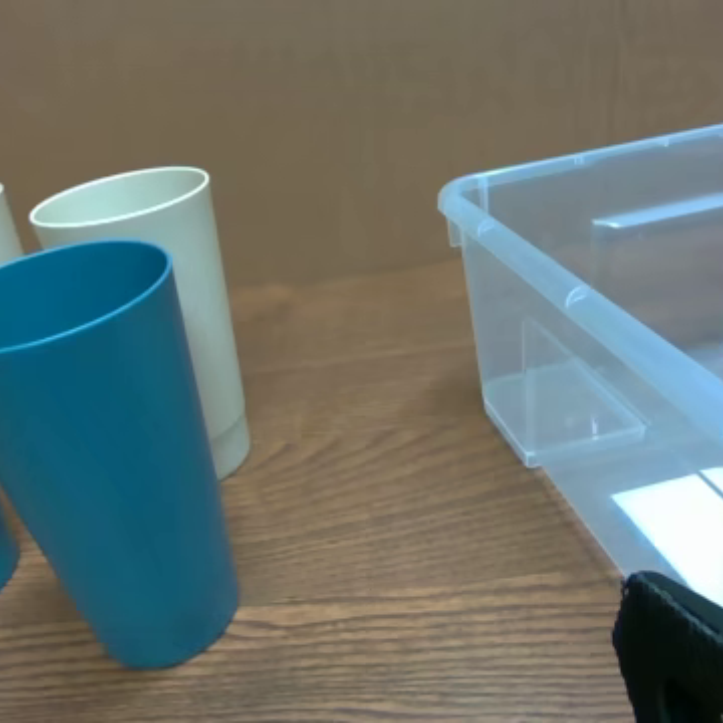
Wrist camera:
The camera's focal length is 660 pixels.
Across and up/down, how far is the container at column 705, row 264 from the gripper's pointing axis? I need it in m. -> Go 0.248 m to the right and 0.048 m down.
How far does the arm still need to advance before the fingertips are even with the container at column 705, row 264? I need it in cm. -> It's 31.6 cm.
